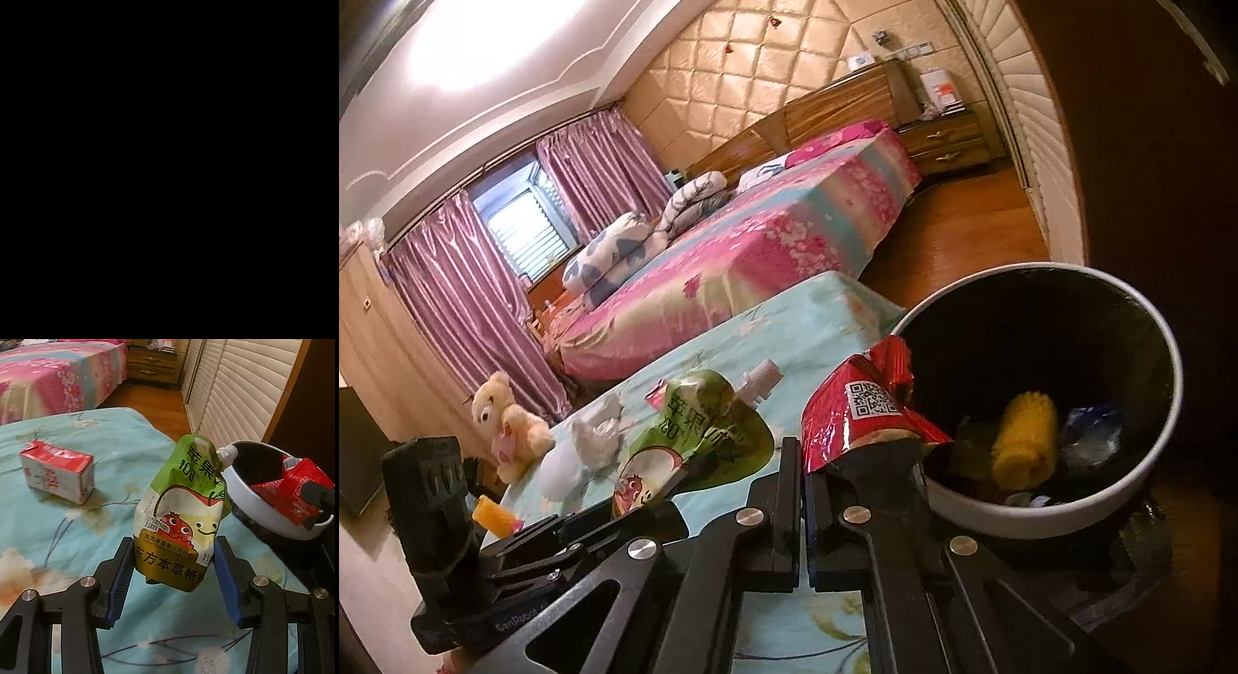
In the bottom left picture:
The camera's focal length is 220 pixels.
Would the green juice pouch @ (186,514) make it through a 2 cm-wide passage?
nope
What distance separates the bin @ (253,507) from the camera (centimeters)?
23.0 cm
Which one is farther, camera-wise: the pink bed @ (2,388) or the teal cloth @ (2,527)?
the pink bed
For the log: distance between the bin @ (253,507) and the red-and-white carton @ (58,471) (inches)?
8.2 in
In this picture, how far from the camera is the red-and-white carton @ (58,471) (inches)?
7.4 in
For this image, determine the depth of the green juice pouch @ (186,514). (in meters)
0.117 m
